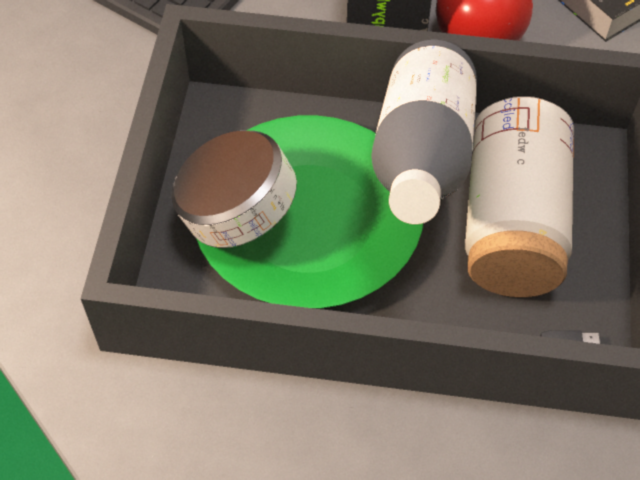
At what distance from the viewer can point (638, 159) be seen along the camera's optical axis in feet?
2.62

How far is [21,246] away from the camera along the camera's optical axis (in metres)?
0.80

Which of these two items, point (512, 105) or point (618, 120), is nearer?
point (512, 105)

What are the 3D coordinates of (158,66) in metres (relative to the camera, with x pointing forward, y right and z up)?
(0.790, -0.119, 0.127)

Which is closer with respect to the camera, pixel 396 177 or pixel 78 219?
pixel 396 177

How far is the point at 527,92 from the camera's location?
2.727ft

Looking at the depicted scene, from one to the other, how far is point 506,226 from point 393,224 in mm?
98

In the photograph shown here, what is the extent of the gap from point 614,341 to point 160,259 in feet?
1.08

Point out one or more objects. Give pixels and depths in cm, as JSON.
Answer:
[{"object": "bottle", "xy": [426, 129], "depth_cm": 66.9}, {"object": "plate", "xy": [322, 223], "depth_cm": 79.8}]

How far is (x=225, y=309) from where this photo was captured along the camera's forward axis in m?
0.68

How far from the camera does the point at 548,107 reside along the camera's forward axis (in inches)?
30.41

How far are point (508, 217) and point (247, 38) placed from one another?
0.821 ft

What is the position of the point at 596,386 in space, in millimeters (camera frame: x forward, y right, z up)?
(691, 178, -94)

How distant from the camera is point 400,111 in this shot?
2.256 feet

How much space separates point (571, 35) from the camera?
2.980 ft

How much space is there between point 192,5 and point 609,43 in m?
0.35

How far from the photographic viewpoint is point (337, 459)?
2.324ft

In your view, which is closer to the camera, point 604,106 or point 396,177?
point 396,177
